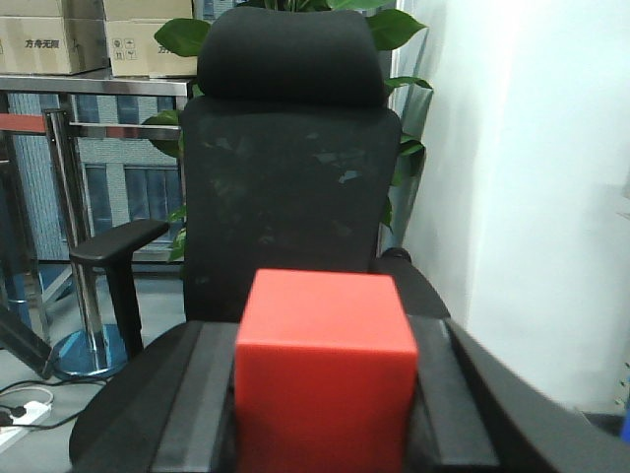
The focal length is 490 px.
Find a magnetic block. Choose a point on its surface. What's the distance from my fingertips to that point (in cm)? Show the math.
Where the fingertips would meet: pixel (316, 340), depth ~ 12.0 cm
Magnetic block: pixel (325, 368), depth ~ 8.3 cm
Ahead = object depth - fingertip depth = 8.3 - 12.0 = -3.7 cm
Right of the fingertips ~ 0.1 cm
Down from the fingertips ~ -0.5 cm
Total distance = sqrt(ahead**2 + right**2 + down**2) = sqrt((-3.7)**2 + 0.1**2 + (-0.5)**2) = 3.7 cm
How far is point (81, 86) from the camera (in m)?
1.452
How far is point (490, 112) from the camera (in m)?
1.001
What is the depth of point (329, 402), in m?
0.085
